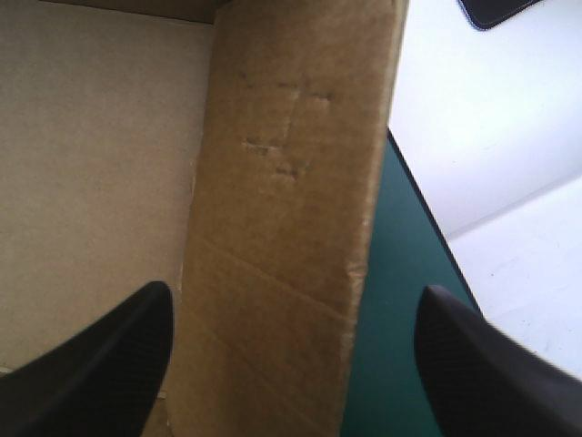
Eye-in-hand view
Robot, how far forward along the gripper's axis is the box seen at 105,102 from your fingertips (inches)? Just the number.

4.6

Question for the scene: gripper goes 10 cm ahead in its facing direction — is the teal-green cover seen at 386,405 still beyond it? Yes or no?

No

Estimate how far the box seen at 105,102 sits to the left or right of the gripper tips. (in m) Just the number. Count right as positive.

-0.090

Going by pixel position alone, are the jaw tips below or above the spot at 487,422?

Above

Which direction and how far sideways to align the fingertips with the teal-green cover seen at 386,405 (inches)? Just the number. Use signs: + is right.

+1.8

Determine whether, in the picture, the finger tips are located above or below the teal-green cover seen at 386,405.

Above

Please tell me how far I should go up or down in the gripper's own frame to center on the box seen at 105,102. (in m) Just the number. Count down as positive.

-0.039

